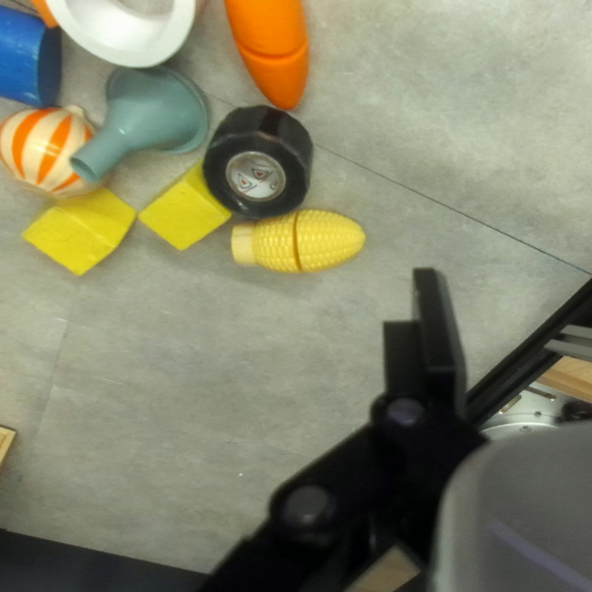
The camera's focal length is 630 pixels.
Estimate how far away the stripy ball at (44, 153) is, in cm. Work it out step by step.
Actual span ≈ 4.1 cm
Edge pixels: (42, 108), (47, 193)
Span in the image = sqrt((47 - 42)^2 + (193 - 108)^2) = 85 px
Depth = focal length * actual span / span in the image = 630 * 4.1 / 85 = 30.4 cm
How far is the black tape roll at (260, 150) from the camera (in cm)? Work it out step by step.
Actual span ≈ 5.3 cm
Edge pixels: (207, 147), (309, 176)
Span in the image = sqrt((309 - 207)^2 + (176 - 147)^2) = 106 px
Depth = focal length * actual span / span in the image = 630 * 5.3 / 106 = 31.5 cm
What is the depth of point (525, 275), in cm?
41.9
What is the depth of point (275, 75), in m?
0.296
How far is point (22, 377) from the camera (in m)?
0.510
